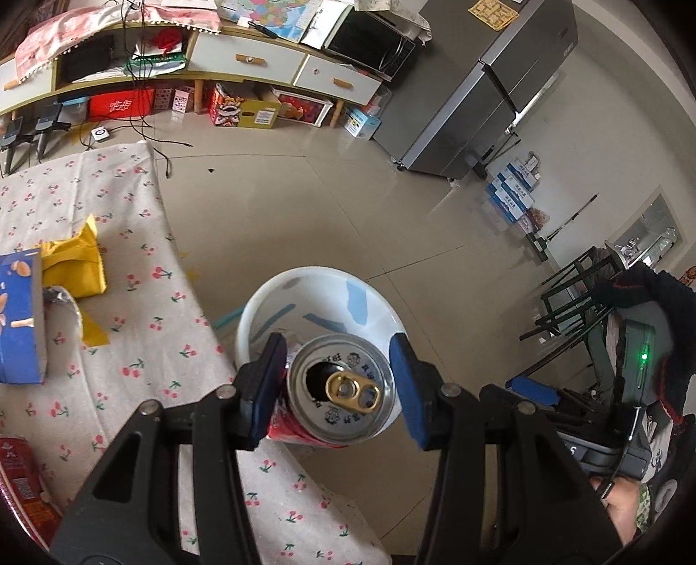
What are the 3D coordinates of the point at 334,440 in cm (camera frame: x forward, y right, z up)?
(8.7, -0.1, -6.3)

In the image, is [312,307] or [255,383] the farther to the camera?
[312,307]

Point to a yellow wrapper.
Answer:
[74, 265]

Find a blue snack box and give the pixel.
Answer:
(20,322)

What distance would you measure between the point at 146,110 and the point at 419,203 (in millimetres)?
1358

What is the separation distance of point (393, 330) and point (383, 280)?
0.53 metres

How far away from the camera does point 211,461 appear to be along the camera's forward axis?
4.6cm

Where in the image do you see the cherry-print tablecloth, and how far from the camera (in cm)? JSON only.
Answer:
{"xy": [131, 348], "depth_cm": 15.0}

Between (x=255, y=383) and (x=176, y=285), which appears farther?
(x=176, y=285)

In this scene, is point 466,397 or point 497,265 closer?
point 466,397

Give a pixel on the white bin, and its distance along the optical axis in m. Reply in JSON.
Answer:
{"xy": [322, 283], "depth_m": 0.307}

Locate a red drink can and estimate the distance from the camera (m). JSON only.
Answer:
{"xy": [339, 393], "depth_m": 0.096}

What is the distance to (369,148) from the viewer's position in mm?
1418

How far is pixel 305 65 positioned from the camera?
0.89m

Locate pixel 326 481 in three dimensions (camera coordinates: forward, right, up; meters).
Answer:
(0.416, -0.019, -0.416)

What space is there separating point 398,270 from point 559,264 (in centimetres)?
294.6

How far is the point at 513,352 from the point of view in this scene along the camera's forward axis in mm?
992

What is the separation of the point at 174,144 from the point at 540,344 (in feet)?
6.63

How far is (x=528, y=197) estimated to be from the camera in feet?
7.24

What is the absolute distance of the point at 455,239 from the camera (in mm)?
1283

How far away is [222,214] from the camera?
666mm

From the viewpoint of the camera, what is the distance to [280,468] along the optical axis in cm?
15.7
